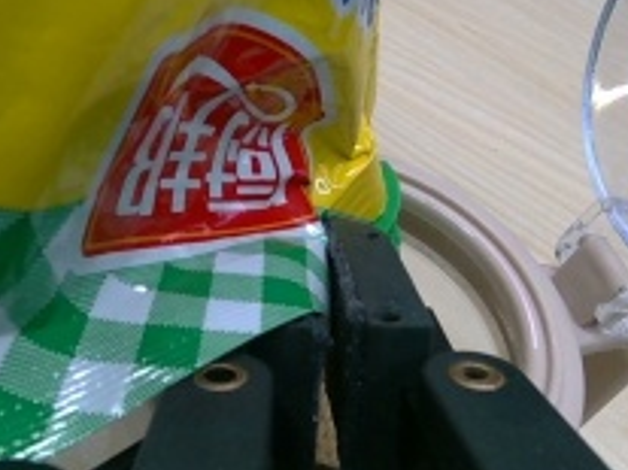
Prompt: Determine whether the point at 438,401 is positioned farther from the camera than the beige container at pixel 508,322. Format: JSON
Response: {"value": false}

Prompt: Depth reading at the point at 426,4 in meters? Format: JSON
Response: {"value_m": 0.408}

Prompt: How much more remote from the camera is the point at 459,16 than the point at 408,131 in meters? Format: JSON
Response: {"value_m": 0.095}

